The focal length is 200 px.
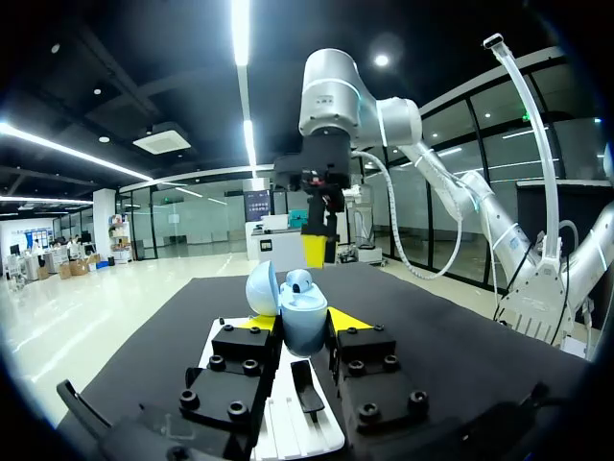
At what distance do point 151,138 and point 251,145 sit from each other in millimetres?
1914

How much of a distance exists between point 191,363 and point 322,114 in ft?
1.347

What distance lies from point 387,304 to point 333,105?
1.289ft

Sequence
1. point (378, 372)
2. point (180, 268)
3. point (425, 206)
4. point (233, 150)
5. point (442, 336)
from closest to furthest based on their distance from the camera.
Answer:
point (378, 372) < point (442, 336) < point (425, 206) < point (180, 268) < point (233, 150)

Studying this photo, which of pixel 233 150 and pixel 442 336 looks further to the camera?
pixel 233 150

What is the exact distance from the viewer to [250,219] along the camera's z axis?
403.3 centimetres

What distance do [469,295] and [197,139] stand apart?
4763 mm

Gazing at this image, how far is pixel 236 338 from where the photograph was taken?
0.075 metres

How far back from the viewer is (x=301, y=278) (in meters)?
0.111

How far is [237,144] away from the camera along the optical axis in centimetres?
372.2

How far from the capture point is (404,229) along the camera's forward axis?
3.142 m

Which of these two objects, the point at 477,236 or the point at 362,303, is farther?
the point at 477,236

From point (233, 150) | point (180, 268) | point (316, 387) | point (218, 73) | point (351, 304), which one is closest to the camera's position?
point (316, 387)

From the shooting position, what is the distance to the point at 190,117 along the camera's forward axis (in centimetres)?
237.5

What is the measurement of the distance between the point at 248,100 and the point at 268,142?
64.62 inches

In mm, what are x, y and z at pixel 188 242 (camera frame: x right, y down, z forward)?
(-3025, 215, 4388)

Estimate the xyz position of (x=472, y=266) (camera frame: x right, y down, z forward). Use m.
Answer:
(2.008, 0.404, 1.882)

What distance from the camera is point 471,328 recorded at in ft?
0.756

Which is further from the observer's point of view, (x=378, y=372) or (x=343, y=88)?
(x=343, y=88)

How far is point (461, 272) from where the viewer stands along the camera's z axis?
202.9 centimetres

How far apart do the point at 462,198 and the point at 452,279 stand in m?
2.176

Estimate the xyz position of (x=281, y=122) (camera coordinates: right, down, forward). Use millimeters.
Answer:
(-494, -1929, 3106)

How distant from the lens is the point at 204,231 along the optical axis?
4.467 meters
